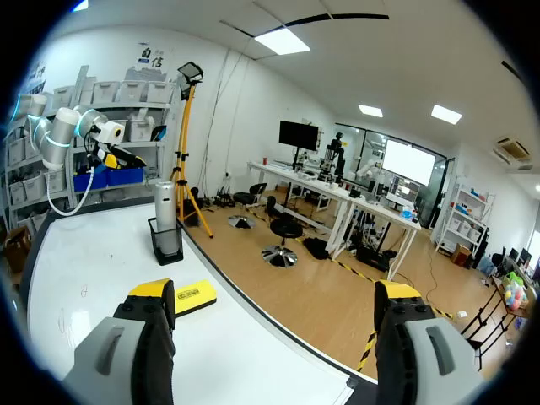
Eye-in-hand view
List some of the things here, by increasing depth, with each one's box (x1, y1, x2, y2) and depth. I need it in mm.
yellow case: [175, 280, 217, 317]; 273 mm
black metal holder: [148, 218, 184, 266]; 365 mm
white storage bin: [147, 81, 174, 103]; 1215 mm
white table: [332, 197, 421, 280]; 1246 mm
white storage bin: [129, 120, 154, 142]; 1312 mm
yellow tripod: [173, 84, 213, 238]; 1673 mm
white table: [247, 162, 350, 252]; 1735 mm
black stool: [229, 183, 267, 229]; 2328 mm
black monitor: [278, 121, 318, 151]; 2342 mm

